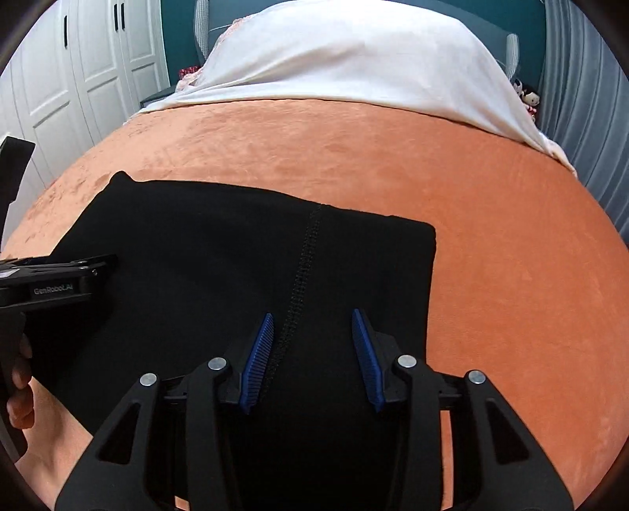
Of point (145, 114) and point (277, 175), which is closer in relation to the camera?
point (277, 175)

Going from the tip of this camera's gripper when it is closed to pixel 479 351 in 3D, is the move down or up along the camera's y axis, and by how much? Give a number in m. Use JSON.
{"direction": "down", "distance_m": 0.030}

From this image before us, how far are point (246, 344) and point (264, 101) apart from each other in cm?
61.8

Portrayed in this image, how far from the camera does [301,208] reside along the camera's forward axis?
5.78 inches

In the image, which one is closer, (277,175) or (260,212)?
(260,212)

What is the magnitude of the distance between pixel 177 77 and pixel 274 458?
82.10 inches

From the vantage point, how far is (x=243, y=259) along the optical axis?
0.434 ft

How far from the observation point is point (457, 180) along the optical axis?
0.276 meters

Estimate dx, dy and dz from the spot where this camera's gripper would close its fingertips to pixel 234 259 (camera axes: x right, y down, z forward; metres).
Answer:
(-0.046, -0.034, 0.004)

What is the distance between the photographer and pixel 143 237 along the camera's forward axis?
0.146 meters

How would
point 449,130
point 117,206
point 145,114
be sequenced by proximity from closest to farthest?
point 117,206, point 449,130, point 145,114

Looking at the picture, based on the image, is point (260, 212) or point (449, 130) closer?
point (260, 212)

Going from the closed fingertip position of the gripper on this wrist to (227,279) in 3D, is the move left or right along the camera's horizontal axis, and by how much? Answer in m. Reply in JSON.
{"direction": "left", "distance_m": 0.049}

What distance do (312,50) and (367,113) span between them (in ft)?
0.905

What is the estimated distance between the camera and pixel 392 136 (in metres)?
0.357

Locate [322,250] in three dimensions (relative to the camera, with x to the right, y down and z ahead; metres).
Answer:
(0.004, -0.002, 0.129)

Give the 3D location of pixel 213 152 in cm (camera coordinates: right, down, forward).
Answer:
(-15.0, -15.3, 31.7)

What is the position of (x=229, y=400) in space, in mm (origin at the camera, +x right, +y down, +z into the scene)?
(-26, 45, 62)

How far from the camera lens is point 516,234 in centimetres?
21.0

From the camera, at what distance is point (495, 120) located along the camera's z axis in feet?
1.606

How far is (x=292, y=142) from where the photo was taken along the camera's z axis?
0.327 m

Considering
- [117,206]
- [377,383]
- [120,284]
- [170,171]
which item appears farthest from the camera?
[170,171]

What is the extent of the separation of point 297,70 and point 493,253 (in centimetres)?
64.4

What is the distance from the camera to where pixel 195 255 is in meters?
0.137

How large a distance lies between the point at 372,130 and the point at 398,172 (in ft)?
0.498

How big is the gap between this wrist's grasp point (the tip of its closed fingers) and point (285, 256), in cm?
3.9
